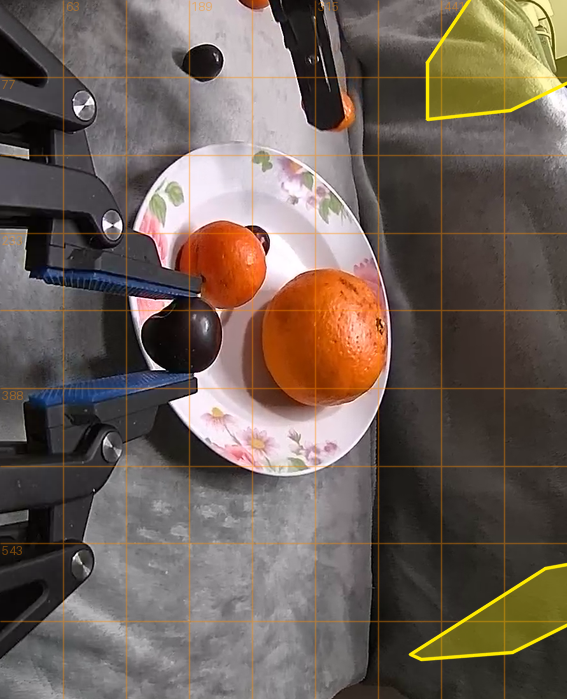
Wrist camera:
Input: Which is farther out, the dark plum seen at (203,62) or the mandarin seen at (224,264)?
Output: dark plum
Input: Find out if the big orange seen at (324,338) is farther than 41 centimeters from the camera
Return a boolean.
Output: False
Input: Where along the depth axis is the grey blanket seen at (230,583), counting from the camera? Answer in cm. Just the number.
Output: 17.7
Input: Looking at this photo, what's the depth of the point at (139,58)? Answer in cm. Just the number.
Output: 18.2
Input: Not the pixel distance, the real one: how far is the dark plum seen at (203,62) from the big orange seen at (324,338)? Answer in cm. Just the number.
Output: 19.6
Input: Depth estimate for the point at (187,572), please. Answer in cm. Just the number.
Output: 16.3
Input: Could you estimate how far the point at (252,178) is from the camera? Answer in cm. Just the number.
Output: 20.6
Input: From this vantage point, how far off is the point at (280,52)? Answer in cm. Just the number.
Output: 28.5
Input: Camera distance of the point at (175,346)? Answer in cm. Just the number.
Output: 11.1
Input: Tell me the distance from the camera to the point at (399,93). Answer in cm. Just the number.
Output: 31.7
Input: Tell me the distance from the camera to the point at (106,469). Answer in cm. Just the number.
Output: 7.6
